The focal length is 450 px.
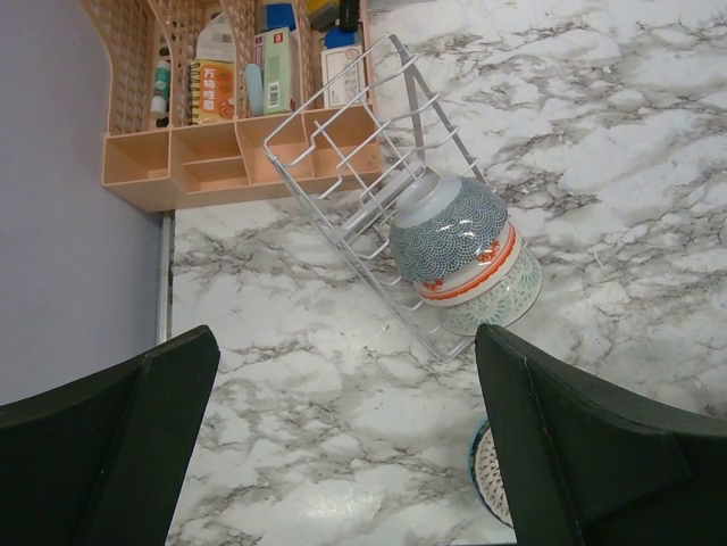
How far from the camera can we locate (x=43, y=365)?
0.415 meters

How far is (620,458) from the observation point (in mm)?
64

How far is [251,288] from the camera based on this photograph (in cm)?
56.2

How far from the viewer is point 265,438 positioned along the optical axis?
52.0 centimetres

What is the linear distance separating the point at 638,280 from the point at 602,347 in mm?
92

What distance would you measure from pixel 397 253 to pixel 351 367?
18.5 cm

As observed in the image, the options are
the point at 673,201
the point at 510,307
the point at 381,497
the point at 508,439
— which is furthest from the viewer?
the point at 673,201

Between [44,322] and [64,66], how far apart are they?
275mm

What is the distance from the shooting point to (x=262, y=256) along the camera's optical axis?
22.42 inches

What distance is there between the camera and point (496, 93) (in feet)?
1.931

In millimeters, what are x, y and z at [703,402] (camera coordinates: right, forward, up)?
(368, 482, -134)

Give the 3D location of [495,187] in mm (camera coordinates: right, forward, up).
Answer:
(162, 560, 116)

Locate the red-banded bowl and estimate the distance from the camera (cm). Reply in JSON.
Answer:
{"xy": [478, 278], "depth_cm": 38.6}

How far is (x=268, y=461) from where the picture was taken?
51.4 centimetres

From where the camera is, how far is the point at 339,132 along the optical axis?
55.1 cm

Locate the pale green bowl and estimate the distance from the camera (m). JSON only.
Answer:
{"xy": [511, 302], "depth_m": 0.402}

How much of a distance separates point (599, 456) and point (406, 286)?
474mm

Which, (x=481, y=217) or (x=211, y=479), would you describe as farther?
(x=211, y=479)

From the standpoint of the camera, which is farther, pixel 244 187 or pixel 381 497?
pixel 244 187
